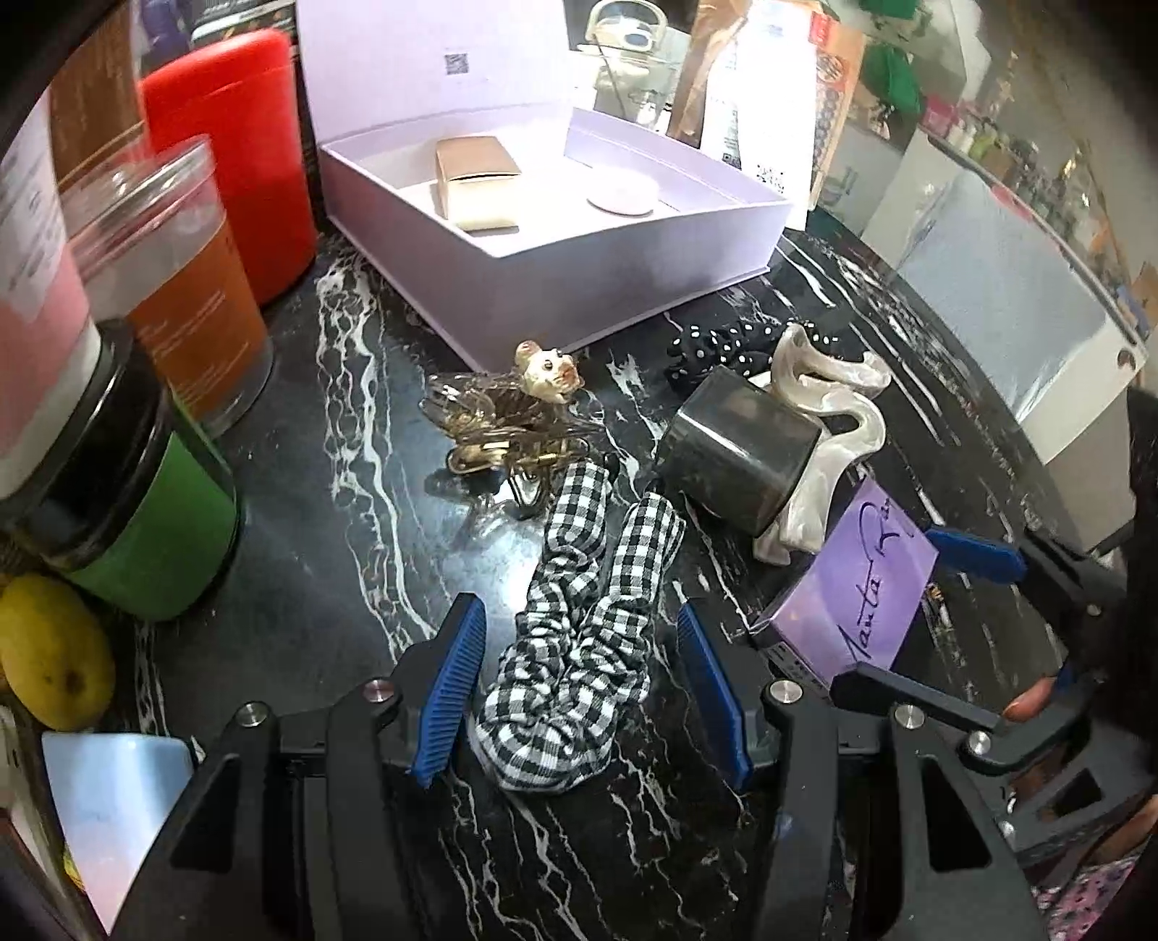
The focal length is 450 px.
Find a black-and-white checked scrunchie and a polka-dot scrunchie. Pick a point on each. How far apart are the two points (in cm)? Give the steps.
Black-and-white checked scrunchie: pixel (580, 652), depth ≈ 10.1 cm
Polka-dot scrunchie: pixel (717, 348), depth ≈ 17.3 cm
Gap across the image ≈ 11.4 cm
Depth gap = 17.3 − 10.1 = 7.2 cm
Straight-line distance = √(gap across the image² + depth gap²) = √(11.4² + 7.2²) = 13.5 cm
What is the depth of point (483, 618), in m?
0.118
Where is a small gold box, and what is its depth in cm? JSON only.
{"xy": [475, 182], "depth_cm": 19.3}
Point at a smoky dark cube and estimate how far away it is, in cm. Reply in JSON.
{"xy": [739, 449], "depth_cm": 12.6}
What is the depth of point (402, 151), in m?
0.228
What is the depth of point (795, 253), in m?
0.293
